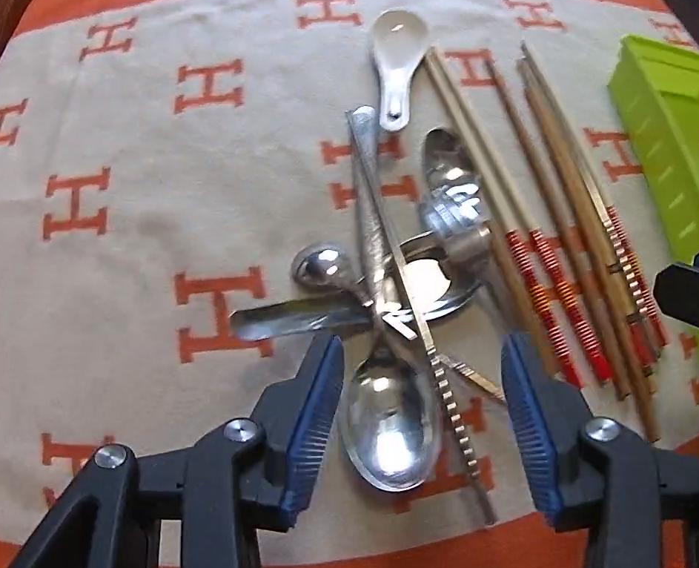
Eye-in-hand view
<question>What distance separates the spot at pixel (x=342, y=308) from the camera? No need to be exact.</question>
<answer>The spot at pixel (x=342, y=308) sits about 21 centimetres away.</answer>
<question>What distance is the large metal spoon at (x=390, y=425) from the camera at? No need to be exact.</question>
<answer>18 centimetres from the camera.</answer>
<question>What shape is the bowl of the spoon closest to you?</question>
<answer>It is a rounded oval.</answer>
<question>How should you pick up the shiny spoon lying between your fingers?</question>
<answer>Grip its handle gently but firmly.</answer>
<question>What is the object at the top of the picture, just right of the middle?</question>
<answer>A short white spoon.</answer>
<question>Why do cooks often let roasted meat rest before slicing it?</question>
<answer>Resting helps the meat keep more of its juices when it is cut.</answer>
